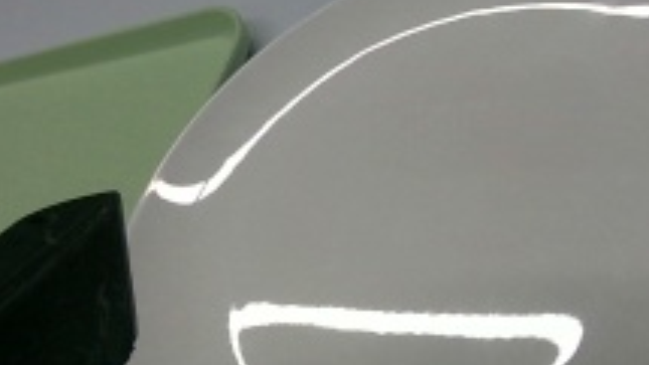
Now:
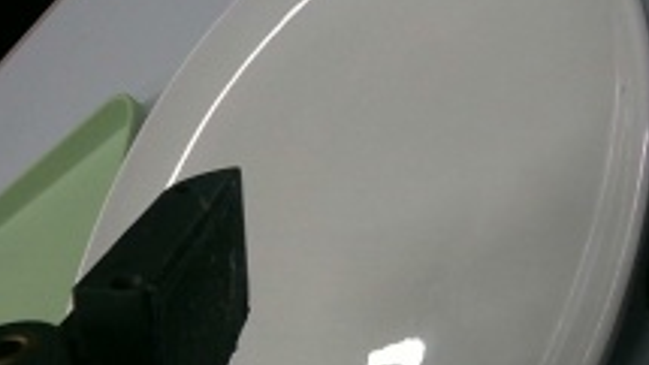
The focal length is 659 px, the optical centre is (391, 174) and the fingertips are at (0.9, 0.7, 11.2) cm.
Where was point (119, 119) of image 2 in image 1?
[218, 28]
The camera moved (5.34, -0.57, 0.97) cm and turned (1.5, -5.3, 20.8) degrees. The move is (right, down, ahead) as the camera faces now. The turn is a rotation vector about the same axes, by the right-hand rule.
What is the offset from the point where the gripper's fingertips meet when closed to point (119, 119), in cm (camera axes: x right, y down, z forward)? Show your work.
In image 1: (218, 28)
Lens distortion: small
Without the rotation = (218, 28) rotated by (-1.5, 5.3, -20.8) degrees = (245, 107)
Parallax in x = 245 − 119 = 126 px
Pixels from centre = 245 − 391 = -146 px
Depth = (focal length × move right − pixels from centre × move ahead) ÷ parallax = (659 × 5.34 − (-146) × 0.97) ÷ 126 = (3519.06 − (-141.62)) ÷ 126 = 3660.68 ÷ 126 = 29.1 cm
Right of the camera = (x − centre x) × depth ÷ focal length = (119 − 391) × 29.1 ÷ 659 = -12.0 cm
Down from the camera = (y − centre y) × depth ÷ focal length = (119 − 174) × 29.1 ÷ 659 = -2.4 cm
Offset = (right, down, depth) − fingertips = (-12.0, -2.4, 29.1) − (0.9, 0.7, 11.2) = (-12.9, -3.1, 17.9) cm
Between the fingers? no
